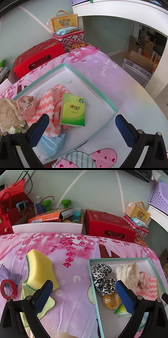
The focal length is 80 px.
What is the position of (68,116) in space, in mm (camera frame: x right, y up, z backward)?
(-28, -60, -136)

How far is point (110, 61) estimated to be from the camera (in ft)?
0.982

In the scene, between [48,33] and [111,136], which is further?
[48,33]

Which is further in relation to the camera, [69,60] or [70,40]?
[70,40]

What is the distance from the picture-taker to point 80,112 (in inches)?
5.92

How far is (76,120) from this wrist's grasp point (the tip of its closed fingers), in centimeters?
2.7

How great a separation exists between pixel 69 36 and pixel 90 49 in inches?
9.15

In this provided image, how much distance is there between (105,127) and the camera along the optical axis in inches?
5.76

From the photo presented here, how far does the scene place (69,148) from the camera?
12.1cm

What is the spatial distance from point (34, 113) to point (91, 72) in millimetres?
205

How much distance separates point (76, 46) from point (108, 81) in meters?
0.384

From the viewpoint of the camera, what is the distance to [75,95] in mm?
207

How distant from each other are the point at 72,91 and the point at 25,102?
12.8 centimetres

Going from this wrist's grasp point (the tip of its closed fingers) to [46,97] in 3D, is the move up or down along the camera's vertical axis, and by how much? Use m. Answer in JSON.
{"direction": "up", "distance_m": 0.021}

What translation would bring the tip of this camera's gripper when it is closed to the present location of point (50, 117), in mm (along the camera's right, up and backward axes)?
(-57, -12, 1)

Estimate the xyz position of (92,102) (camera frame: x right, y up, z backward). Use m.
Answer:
(0.021, -0.044, -0.187)

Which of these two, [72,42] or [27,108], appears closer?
[27,108]

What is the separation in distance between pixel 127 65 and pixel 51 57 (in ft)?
1.492

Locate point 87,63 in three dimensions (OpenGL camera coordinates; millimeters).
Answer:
(13, 80, -298)

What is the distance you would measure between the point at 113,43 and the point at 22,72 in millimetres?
1155

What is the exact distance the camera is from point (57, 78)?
262 millimetres

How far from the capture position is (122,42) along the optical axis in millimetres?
1098

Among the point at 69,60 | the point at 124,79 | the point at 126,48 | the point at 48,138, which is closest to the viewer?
the point at 48,138

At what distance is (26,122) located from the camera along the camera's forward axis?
0.420 feet

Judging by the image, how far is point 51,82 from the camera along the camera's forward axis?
25.3 centimetres

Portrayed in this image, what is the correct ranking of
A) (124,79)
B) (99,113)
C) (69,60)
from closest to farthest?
(99,113), (124,79), (69,60)

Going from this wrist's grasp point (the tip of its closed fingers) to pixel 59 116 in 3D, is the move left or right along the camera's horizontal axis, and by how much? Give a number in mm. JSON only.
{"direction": "left", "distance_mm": 45}
